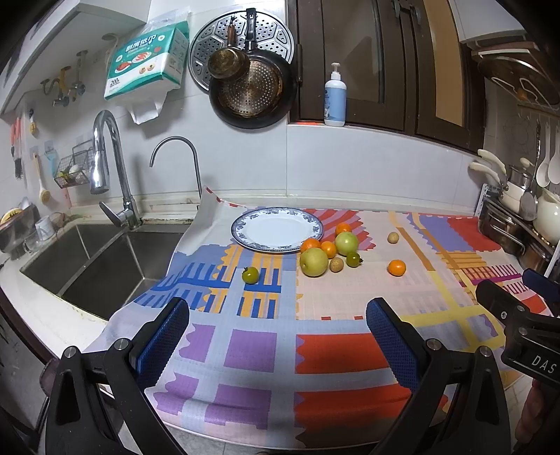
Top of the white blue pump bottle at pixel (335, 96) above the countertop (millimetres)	417
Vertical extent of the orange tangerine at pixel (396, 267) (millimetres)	24
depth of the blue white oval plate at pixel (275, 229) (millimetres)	521
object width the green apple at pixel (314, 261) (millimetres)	49
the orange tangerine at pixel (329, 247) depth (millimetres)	408
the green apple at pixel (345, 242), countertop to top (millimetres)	46
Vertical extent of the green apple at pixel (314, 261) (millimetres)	44
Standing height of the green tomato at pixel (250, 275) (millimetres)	23
